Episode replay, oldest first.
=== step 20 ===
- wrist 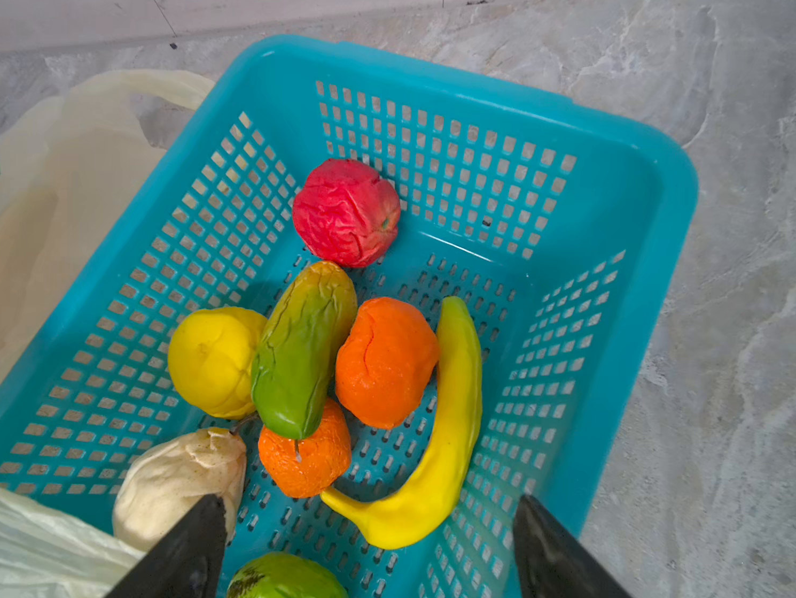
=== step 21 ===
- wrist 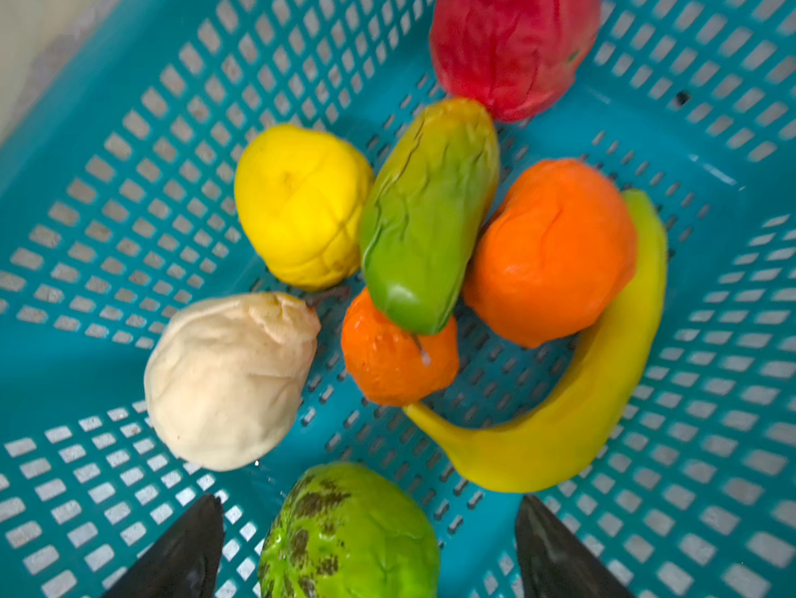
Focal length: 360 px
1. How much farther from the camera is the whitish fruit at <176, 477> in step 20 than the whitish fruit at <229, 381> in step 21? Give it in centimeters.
5.7 cm.
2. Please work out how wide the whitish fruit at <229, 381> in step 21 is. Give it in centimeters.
About 6.7 cm.
